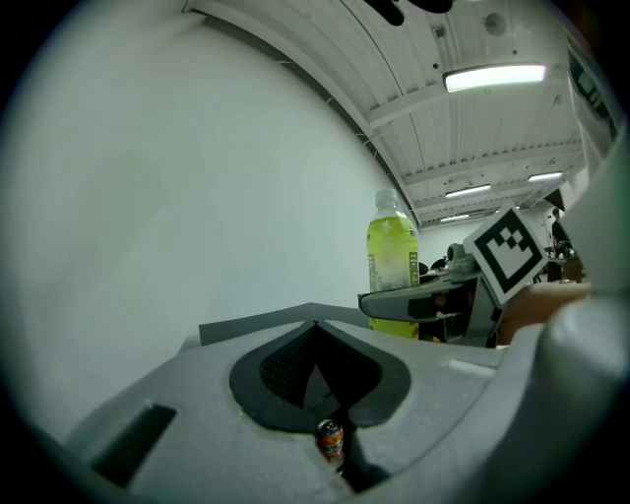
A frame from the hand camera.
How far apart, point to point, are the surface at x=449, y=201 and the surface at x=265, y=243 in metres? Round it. 5.31
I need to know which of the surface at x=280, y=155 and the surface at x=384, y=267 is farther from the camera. surface at x=280, y=155
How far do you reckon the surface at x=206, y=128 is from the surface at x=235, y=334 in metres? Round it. 0.66
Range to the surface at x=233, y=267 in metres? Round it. 0.43
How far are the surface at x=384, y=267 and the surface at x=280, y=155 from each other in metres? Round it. 0.71
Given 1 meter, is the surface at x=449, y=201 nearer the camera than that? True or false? false
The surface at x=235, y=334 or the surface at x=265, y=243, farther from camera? surface at x=265, y=243
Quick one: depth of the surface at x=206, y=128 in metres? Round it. 0.37
